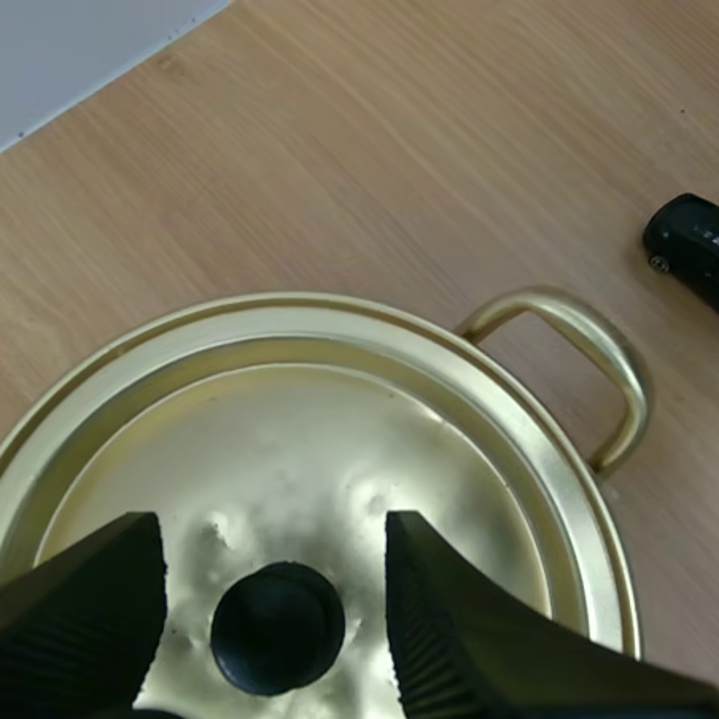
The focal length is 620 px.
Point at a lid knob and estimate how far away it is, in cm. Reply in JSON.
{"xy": [279, 624], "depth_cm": 12.6}
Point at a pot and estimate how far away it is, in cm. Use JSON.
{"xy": [581, 478], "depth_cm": 15.9}
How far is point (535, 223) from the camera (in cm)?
26.2
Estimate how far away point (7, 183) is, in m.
0.269
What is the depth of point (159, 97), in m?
0.281
